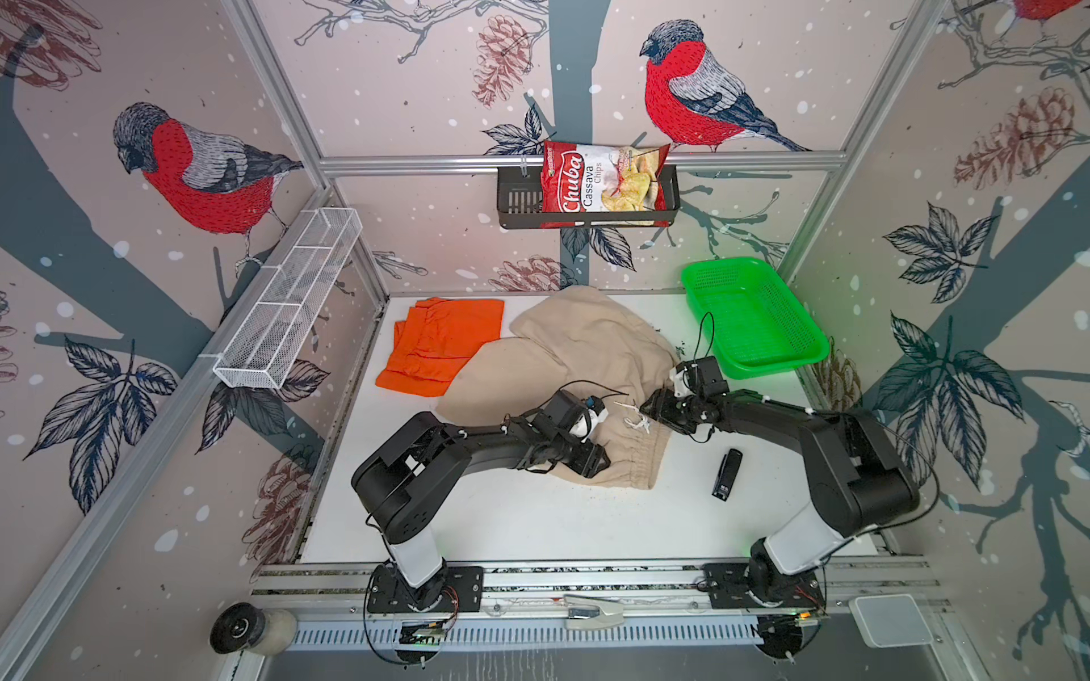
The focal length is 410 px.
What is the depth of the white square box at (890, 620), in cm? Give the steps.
Endpoints: (857, 624), (924, 616)
Actual size ≈ 11.9 cm
Size in pixels = √((924 - 857)² + (624 - 616)²) = 67 px
Distance from the camera = focal length × actual size / size in pixels = 410 × 11.9 / 67 = 72.8 cm
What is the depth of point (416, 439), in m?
0.498
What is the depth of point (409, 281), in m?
1.240
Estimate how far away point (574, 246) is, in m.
1.169
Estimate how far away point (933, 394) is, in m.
0.746
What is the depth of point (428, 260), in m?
1.190
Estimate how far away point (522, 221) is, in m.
0.941
